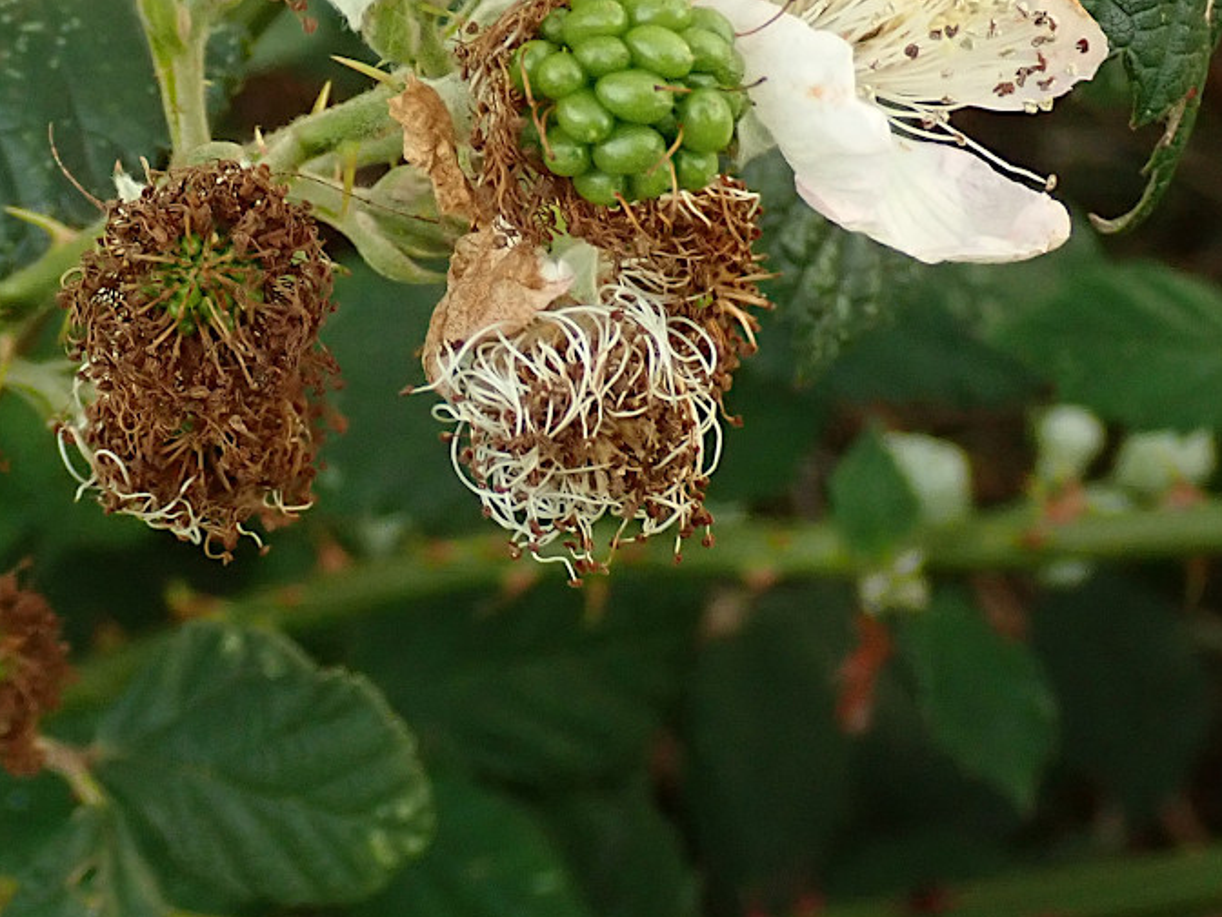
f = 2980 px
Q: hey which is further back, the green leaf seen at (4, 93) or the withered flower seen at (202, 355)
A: The farther one is the green leaf.
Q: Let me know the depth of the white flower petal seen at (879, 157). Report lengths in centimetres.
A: Looks like 14.4 cm.
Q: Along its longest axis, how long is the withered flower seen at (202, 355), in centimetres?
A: It comes to about 1.9 cm.
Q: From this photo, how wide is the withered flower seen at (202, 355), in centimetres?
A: Just about 1.3 cm.
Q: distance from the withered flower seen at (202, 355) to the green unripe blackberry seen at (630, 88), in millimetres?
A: Close to 26 mm.
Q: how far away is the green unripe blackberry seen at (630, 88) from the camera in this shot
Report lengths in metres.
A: 0.143 m or so.
